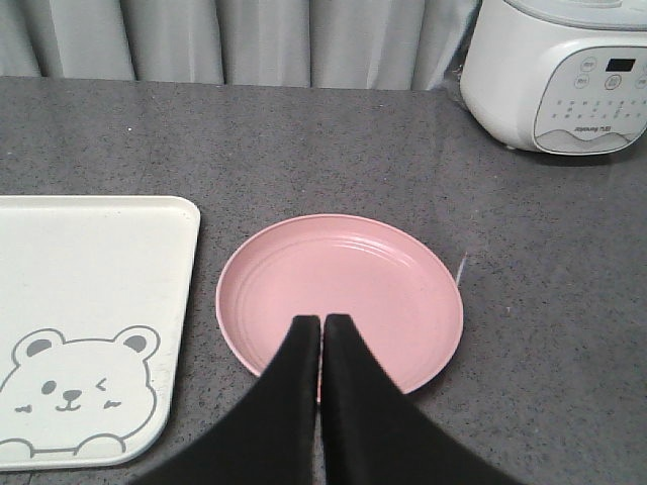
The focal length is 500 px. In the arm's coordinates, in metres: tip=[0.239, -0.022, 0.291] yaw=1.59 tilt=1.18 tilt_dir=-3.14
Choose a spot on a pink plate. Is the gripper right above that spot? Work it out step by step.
Pink plate: at (344, 273)
Going straight down, the gripper lands: below the picture
Error right in the picture: about 0.033 m
Error up in the picture: about 0.232 m
Picture right, in the arm's axes = (cos(yaw), sin(yaw)) = (cos(1.59), sin(1.59)) = (-0.019, 1.000)
Picture up, in the arm's axes = (-sin(yaw), cos(yaw)) = (-1.000, -0.019)
Move = error right * picture right + error up * picture up = 0.033 * (-0.019, 1.000) + 0.232 * (-1.000, -0.019) = (-0.233, 0.029) m
Goal = tip + move = (0.239, -0.022) + (-0.233, 0.029) = (0.006, 0.007) m
Length of the move = sqrt((-0.233)^2 + 0.029^2) = 0.235 m
Lined up (within 0.02 m)? 0.235 >= 0.02, so no
